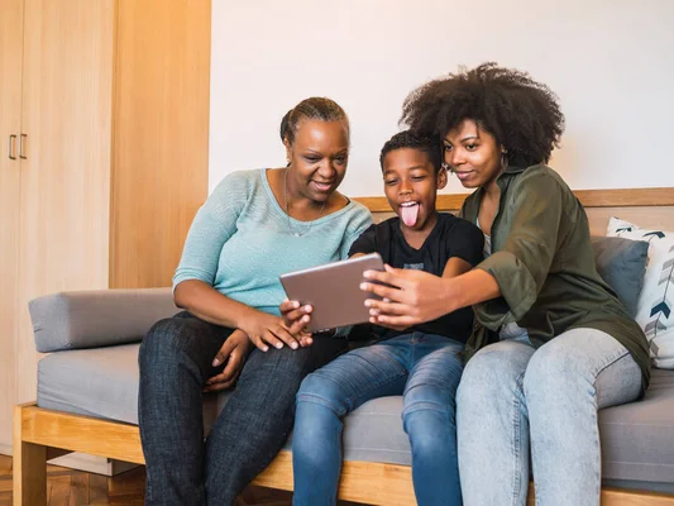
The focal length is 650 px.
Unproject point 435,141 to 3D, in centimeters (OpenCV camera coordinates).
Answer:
(23, -26, 147)

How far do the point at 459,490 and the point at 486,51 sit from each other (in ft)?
4.54

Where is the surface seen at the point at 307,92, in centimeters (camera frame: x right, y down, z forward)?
(-10, -56, 226)

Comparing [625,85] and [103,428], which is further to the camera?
[625,85]

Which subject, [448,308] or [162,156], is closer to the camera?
[448,308]

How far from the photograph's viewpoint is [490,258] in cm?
103

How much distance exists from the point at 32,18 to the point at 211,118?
0.67 meters

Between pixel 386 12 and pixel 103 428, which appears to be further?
pixel 386 12

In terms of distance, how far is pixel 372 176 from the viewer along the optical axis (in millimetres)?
2158

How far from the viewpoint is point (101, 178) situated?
205 centimetres

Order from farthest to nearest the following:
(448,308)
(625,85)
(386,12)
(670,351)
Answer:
1. (386,12)
2. (625,85)
3. (670,351)
4. (448,308)

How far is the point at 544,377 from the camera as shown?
1.02 metres

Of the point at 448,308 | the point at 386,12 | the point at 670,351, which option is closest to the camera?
the point at 448,308

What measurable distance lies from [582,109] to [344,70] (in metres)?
0.79

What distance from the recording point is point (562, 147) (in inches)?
73.9

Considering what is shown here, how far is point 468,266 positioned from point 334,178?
40 cm

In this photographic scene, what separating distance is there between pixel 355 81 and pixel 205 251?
95 centimetres

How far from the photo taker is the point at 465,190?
6.54 ft

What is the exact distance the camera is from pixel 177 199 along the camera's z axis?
90.8 inches

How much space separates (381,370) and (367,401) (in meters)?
0.07

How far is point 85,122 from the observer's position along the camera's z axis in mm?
2090

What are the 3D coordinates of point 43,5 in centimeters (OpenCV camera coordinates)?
(-98, -83, 217)

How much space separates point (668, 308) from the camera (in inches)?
56.5
